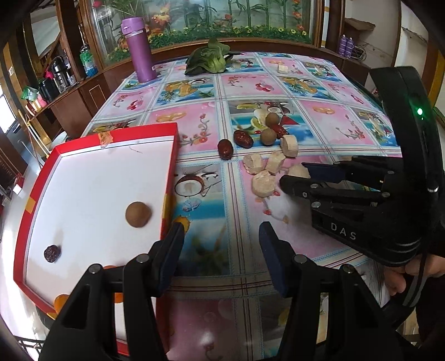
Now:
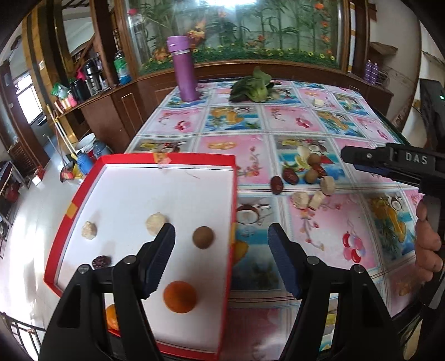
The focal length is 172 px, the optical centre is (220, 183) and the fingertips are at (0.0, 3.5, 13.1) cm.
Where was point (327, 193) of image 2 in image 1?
[289, 155]
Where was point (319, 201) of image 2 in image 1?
[276, 163]
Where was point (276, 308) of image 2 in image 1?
[229, 299]
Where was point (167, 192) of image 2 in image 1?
[110, 172]
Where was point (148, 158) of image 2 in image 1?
[96, 140]
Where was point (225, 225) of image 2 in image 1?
[162, 199]
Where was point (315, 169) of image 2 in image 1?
[274, 130]
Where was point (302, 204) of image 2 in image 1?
[255, 167]
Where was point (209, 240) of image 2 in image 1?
[144, 217]
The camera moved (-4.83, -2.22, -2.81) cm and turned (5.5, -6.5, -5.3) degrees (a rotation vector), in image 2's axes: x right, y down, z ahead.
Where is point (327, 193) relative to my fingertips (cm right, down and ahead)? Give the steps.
Same point in image 1: (289, 155)
Lens distortion: too large to triangulate
Depth by eye ≈ 21.5 cm
Right of the camera ≈ 15.5 cm
Down from the camera ≈ 1.6 cm
Offset = (right, down, depth) − fingertips = (15.5, 1.6, 21.5) − (0.0, 3.5, 13.1) = (15.5, -1.9, 8.4) cm
Between the fingers? no
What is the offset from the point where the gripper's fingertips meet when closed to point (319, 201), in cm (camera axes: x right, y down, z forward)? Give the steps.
Same point in image 1: (276, 163)
Lens distortion: too large to triangulate
Depth by eye ≈ 19.7 cm
Right of the camera ≈ 12.9 cm
Down from the camera ≈ 2.4 cm
Offset = (right, down, depth) − fingertips = (12.9, 2.4, 19.7) − (0.0, 3.5, 13.1) = (12.9, -1.1, 6.6) cm
Between the fingers? no
